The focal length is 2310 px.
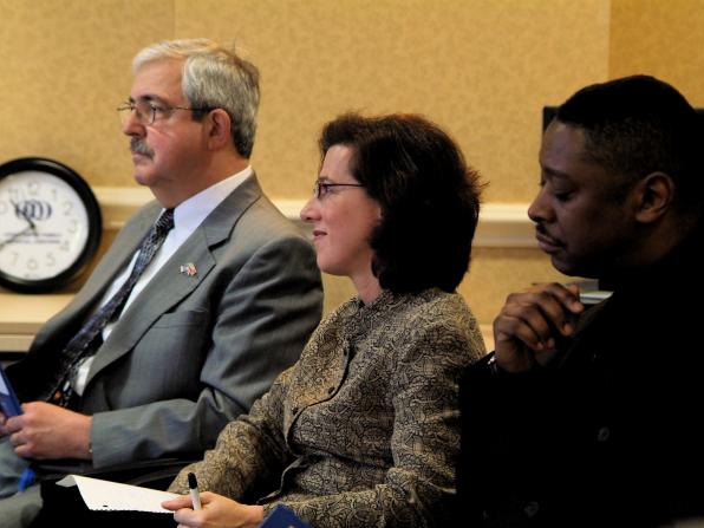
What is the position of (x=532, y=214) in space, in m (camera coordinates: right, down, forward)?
(0.27, -0.07, 3.46)

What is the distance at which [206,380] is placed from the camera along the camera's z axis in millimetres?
5137

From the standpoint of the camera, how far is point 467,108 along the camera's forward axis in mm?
7359

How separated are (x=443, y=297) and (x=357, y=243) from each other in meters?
0.25

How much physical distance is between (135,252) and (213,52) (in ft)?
2.00

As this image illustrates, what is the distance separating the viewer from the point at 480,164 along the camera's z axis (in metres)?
7.40

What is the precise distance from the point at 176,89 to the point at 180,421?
1.03 meters

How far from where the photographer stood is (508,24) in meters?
7.32

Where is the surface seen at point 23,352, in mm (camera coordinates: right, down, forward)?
(-984, 265, 6908)

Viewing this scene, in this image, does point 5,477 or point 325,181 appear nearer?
point 325,181

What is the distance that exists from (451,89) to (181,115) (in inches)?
71.5

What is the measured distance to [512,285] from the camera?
7.52 m

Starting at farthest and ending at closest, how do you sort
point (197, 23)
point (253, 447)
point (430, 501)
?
point (197, 23)
point (253, 447)
point (430, 501)

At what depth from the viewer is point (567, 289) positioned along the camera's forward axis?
11.6ft

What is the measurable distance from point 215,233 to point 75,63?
97.2 inches

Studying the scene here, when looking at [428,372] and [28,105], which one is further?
[28,105]

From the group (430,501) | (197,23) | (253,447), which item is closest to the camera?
(430,501)

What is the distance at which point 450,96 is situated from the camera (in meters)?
7.35

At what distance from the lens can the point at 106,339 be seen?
5474 mm

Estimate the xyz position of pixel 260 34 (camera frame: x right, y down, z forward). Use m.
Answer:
(-0.29, -0.73, 7.36)

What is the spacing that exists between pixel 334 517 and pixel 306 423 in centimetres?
34

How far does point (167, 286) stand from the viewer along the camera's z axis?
5.43m

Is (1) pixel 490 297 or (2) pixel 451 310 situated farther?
(1) pixel 490 297
